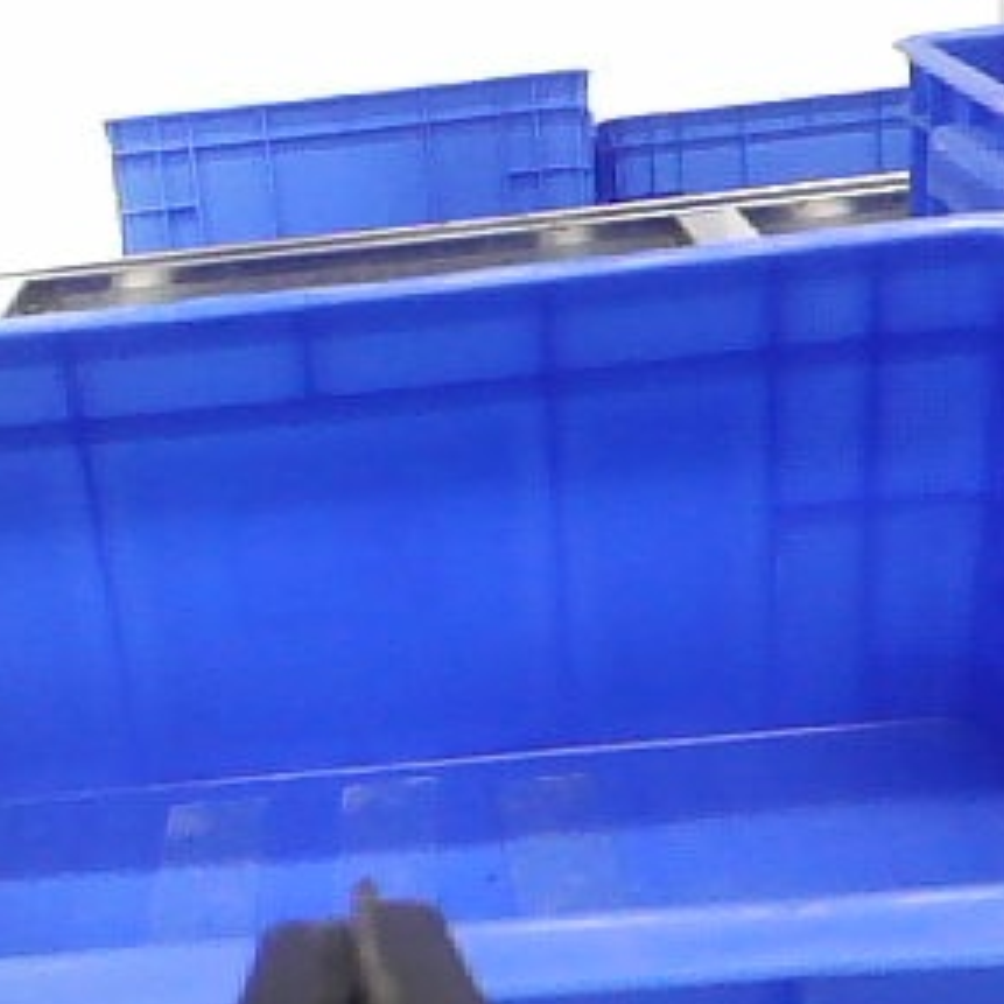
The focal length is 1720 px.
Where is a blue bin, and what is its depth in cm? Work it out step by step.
Pixel: (477, 148)
Edges: (115, 188), (588, 137)
Size in the image = √((588 − 115)² + (188 − 137)²) = 476 px
Real size ≈ 43.3 cm
Distance = focal length × real size ÷ size in the image = 1720 × 43.3 ÷ 476 = 156.5 cm
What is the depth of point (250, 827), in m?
0.538
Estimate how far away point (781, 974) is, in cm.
20.5
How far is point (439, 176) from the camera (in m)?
1.574
